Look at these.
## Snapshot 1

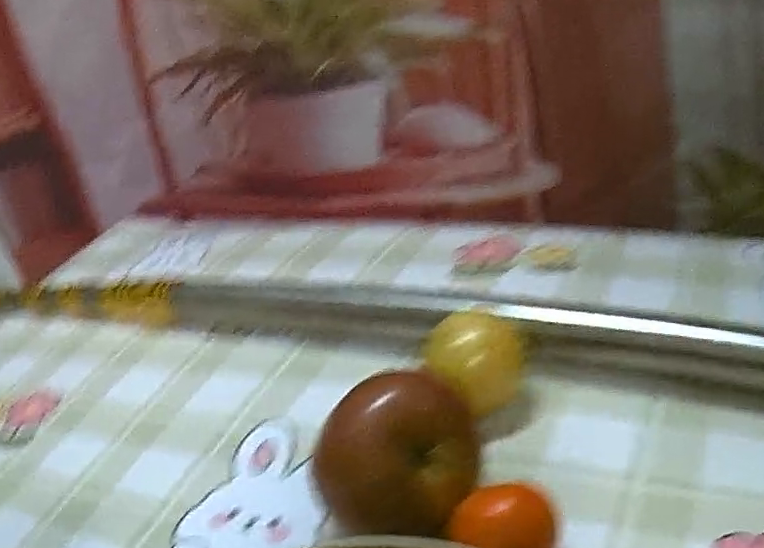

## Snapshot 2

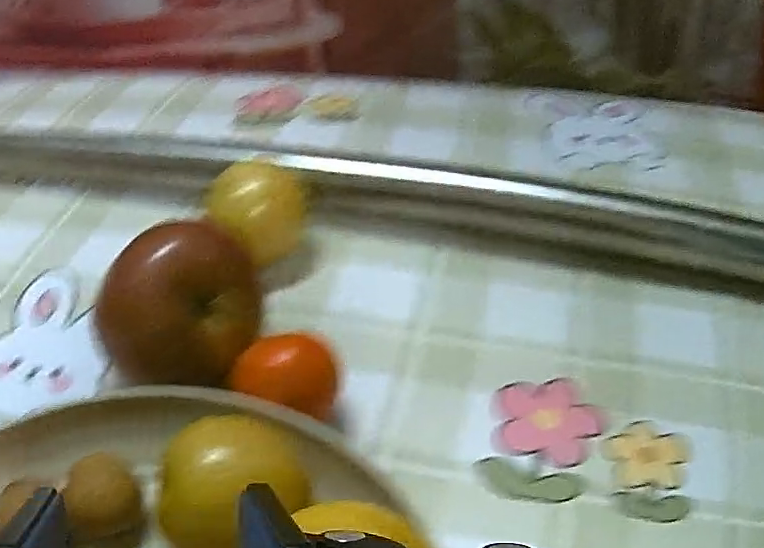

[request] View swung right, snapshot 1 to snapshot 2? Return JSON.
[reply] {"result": "yes"}
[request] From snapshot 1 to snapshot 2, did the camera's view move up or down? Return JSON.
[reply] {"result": "down"}
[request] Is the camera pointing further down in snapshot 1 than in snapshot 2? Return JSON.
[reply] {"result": "no"}
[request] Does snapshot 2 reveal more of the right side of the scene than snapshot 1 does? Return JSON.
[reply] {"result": "yes"}
